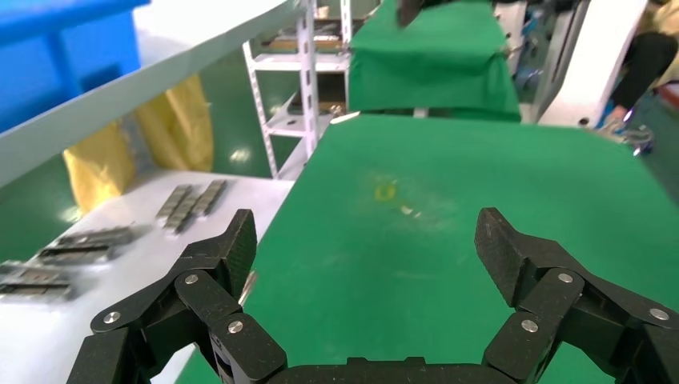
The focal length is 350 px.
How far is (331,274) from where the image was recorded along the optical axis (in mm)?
438

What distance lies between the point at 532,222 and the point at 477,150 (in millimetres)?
205

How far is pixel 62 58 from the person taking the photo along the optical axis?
214 millimetres

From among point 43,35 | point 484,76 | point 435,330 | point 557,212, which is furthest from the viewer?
point 484,76

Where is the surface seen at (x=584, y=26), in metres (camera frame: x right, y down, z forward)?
(1.087, -0.758, 1.539)

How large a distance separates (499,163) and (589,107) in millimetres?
1519

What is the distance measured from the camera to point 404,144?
2.261 ft

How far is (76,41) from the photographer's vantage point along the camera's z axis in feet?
0.728

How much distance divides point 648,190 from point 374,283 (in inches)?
19.05

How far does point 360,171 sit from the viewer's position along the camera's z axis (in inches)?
24.47

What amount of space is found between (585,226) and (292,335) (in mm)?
431

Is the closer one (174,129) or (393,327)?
(393,327)

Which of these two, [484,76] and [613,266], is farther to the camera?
[484,76]

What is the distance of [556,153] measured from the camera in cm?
64.5

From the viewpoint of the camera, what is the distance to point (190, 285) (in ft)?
0.343

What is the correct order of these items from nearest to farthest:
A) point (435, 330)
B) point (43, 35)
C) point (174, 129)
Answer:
point (43, 35) → point (435, 330) → point (174, 129)

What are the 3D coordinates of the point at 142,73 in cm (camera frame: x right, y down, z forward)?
(-15.1, -9.4, 26.3)

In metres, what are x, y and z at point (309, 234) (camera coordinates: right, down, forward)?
(-0.044, 0.055, 0.496)

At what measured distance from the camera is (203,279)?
107 millimetres

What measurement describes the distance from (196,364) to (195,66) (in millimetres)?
295

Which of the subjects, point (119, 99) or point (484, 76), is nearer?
point (119, 99)

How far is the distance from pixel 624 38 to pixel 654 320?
1.981 m

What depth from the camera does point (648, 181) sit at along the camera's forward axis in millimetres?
570
